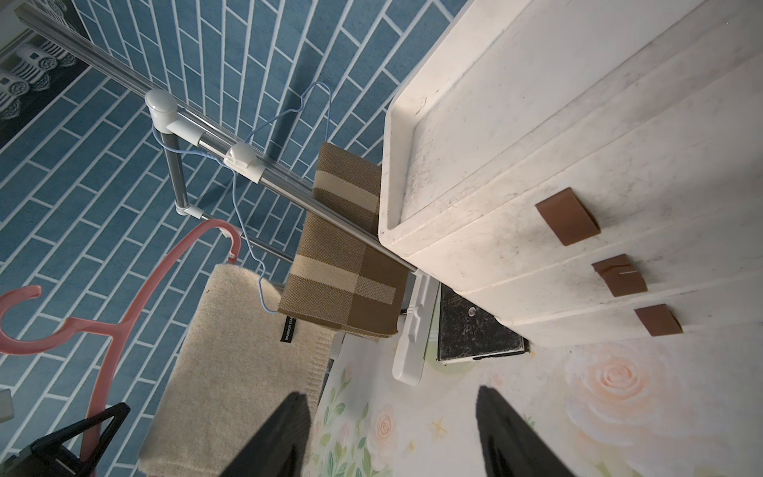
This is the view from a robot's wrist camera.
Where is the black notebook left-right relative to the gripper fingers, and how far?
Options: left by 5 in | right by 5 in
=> right by 5 in
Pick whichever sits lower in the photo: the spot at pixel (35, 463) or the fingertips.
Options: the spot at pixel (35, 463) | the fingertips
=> the spot at pixel (35, 463)
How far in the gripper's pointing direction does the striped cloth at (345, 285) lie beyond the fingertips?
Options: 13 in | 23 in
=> 13 in
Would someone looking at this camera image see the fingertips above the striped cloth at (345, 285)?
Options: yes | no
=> no
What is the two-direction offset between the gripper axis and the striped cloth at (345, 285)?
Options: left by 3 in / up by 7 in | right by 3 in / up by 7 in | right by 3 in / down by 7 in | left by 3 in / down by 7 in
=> left by 3 in / down by 7 in
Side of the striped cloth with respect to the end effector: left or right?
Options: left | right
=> left
